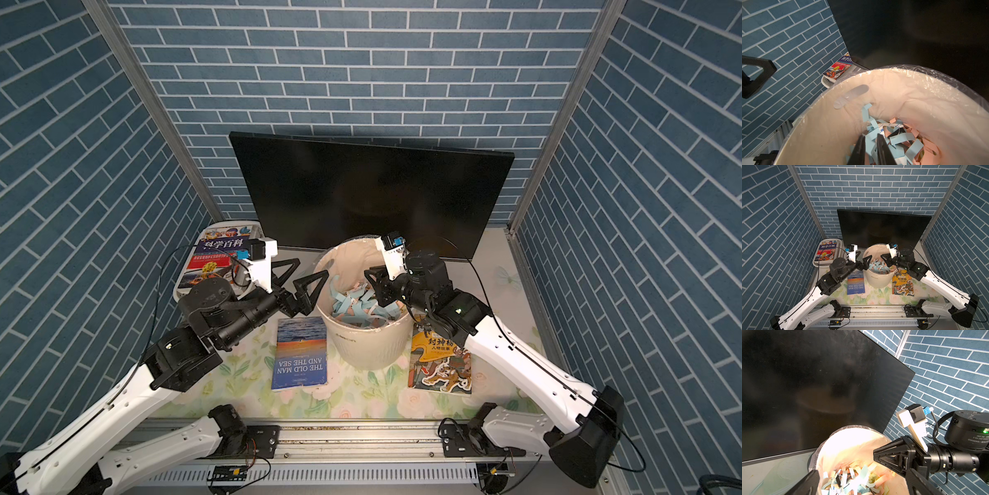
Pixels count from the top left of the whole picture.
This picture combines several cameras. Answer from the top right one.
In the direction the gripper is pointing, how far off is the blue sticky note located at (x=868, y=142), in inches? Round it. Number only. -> 4
